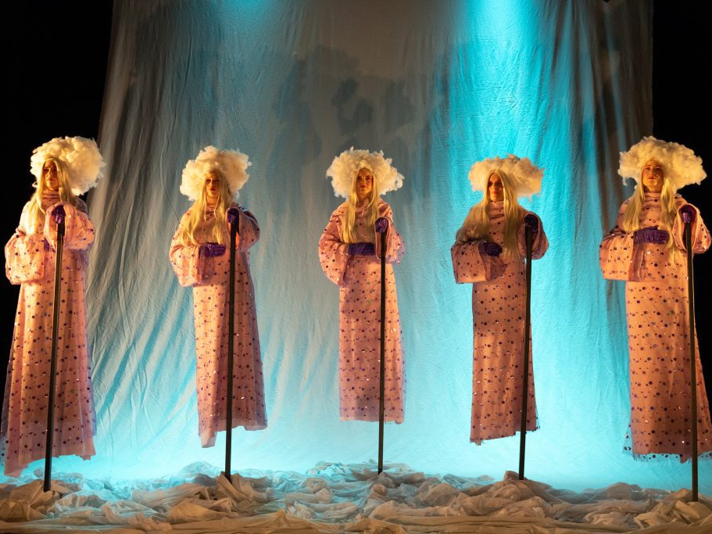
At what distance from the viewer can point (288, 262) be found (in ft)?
20.5

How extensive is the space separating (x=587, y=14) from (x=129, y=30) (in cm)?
356

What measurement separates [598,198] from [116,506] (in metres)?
3.97

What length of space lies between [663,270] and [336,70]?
9.89ft

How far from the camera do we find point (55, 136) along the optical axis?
6.30 meters

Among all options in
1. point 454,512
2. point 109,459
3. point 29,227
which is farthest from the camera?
point 109,459

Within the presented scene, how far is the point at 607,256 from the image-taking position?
497 cm

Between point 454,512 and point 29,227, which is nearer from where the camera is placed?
point 454,512

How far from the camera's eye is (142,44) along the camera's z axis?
645cm

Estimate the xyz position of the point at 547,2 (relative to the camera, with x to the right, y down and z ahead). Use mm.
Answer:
(1485, -2049, 6341)

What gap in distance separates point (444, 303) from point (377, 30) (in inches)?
88.2

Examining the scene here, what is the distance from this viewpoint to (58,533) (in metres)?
3.95

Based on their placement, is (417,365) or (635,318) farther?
(417,365)

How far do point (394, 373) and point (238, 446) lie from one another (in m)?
1.42

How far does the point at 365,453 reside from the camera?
599 centimetres

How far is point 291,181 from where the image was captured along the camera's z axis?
638 cm

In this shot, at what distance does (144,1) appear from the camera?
650cm

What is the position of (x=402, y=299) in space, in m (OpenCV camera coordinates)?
(0.35, 0.25, 6.18)

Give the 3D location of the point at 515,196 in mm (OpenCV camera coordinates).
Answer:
(1016, -448, 5213)

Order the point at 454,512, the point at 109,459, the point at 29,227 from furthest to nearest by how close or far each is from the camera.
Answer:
the point at 109,459 > the point at 29,227 > the point at 454,512

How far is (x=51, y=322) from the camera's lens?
16.3ft

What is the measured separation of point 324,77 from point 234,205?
1.82m
